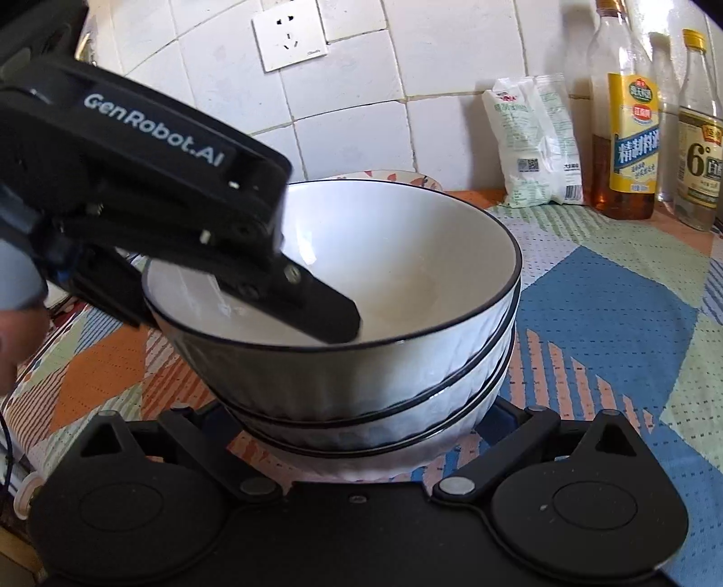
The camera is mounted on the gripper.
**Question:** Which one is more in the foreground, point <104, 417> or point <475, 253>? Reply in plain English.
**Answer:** Looks like point <104, 417>.

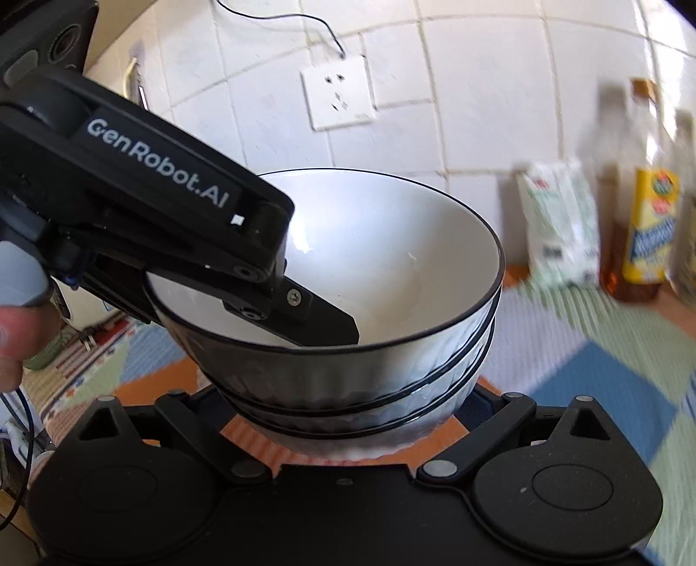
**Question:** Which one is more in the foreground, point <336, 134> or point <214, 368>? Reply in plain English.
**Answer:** Looks like point <214, 368>.

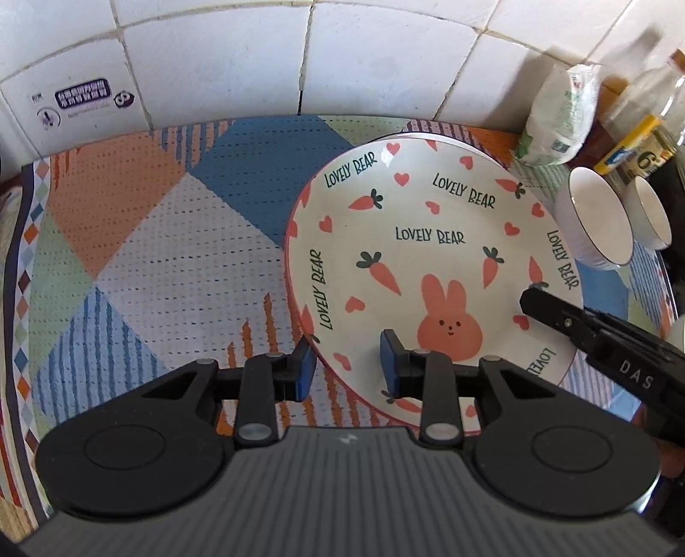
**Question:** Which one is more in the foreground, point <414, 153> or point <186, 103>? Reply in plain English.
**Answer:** Looks like point <414, 153>.

